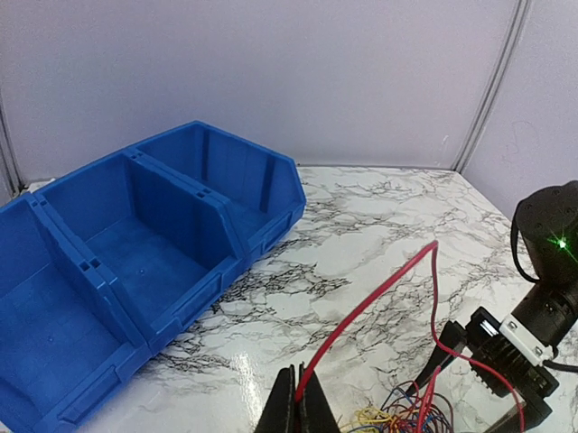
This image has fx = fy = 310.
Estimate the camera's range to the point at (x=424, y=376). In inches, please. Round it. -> 9 inches
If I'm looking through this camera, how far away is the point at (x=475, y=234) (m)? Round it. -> 0.58 metres
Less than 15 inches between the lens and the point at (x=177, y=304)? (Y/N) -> Y
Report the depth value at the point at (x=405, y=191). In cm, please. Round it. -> 66 centimetres
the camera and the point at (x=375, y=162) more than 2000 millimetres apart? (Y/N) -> N
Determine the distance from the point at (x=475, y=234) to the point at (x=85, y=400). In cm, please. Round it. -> 71 centimetres
